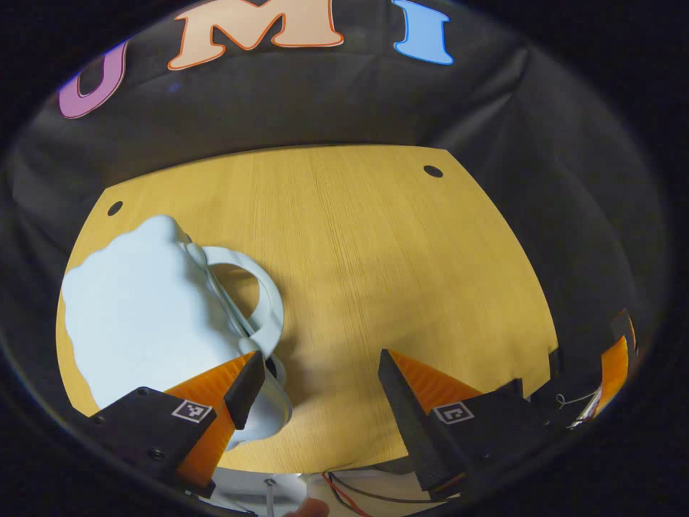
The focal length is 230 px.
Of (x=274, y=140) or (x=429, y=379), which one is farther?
(x=274, y=140)

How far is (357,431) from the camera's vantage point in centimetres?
22.0

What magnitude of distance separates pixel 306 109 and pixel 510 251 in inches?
22.44

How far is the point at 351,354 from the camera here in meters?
0.277

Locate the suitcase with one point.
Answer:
[146,315]

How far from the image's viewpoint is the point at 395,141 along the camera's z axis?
0.532m

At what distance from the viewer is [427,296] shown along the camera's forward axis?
1.110 feet

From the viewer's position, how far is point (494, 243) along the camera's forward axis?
42.1cm

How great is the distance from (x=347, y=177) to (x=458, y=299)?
34.4cm

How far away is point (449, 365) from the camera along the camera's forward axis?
280 mm

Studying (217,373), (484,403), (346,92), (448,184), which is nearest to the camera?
(484,403)

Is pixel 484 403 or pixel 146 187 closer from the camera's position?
pixel 484 403

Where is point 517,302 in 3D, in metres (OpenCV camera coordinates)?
(0.347, 0.095, 0.353)

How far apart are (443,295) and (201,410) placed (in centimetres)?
35.7

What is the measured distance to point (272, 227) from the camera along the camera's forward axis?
366 millimetres

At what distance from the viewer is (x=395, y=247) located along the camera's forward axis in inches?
15.00

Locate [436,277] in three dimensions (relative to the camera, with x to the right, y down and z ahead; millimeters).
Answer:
(154, 35, 360)

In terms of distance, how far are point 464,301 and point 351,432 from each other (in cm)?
28.4
